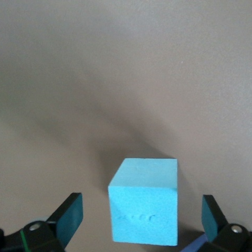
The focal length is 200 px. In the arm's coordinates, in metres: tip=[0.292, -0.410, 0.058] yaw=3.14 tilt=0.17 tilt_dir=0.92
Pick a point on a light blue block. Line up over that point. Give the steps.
Light blue block: pixel (145, 200)
Spot straight below the gripper: (143, 201)
Offset right in the image ≈ 0.001 m
Offset up in the image ≈ 0.000 m
Image right, in the arm's axes = (cos(yaw), sin(yaw)) = (cos(3.14), sin(3.14)) = (-1.000, 0.002)
Image up, in the arm's axes = (-sin(yaw), cos(yaw)) = (-0.002, -1.000)
Move = offset right × image right + offset up × image up = 0.001 × (-1.000, 0.002) + 0.000 × (-0.002, -1.000) = (-0.001, 0.000) m
New position = tip + move = (0.292, -0.410) + (-0.001, 0.000) = (0.291, -0.410) m
Distance to move = √((-0.001)² + 0.000²) = 0.001 m
Lined up before moving (within 0.02 m)? 0.001 < 0.02, so yes
